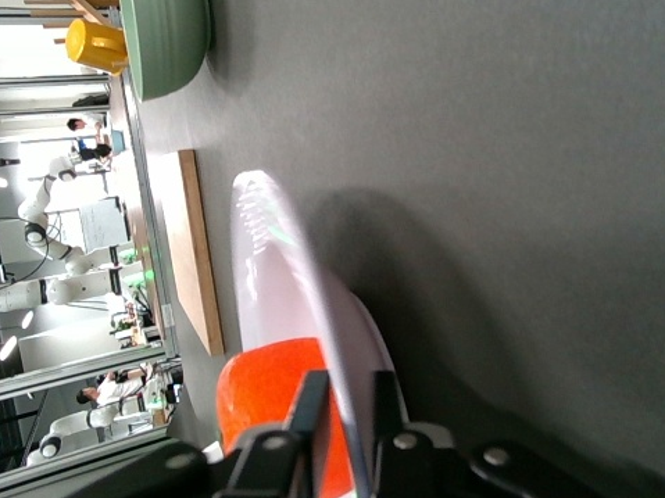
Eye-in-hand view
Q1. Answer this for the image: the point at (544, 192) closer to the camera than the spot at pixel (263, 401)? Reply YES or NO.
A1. YES.

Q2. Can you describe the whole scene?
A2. A gripper is holding the rim of a pale pink dish over a grey surface, with something bright orange beside its fingers. A green bowl, a yellow mug and a flat wooden piece are nearby. In the background there are white robot arms and a few people in a brightly lit workspace.

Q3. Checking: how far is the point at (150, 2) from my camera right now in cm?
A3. About 36.4 centimeters.

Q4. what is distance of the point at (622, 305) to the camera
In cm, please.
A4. About 10.6 centimeters.

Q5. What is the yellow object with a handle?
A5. It is a mug.

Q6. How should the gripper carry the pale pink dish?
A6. Keep a steady hold on its rim and move it slowly so that nothing in it falls out.

